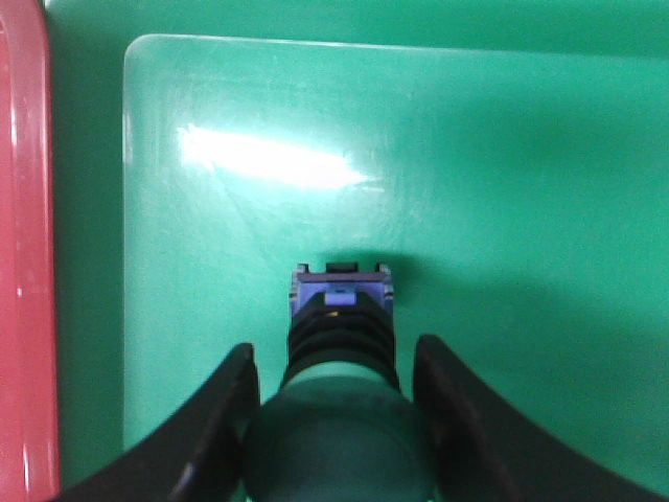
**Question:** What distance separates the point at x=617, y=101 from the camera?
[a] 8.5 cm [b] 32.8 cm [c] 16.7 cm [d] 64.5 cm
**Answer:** c

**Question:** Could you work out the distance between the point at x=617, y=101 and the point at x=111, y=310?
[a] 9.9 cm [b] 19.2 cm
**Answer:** b

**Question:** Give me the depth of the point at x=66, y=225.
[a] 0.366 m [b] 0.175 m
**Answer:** b

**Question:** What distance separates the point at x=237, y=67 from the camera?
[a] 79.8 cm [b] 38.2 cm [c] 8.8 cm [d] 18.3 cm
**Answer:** d

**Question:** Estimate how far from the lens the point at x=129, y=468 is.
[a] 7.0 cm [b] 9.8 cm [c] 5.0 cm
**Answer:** a

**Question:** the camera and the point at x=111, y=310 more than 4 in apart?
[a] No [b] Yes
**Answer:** b

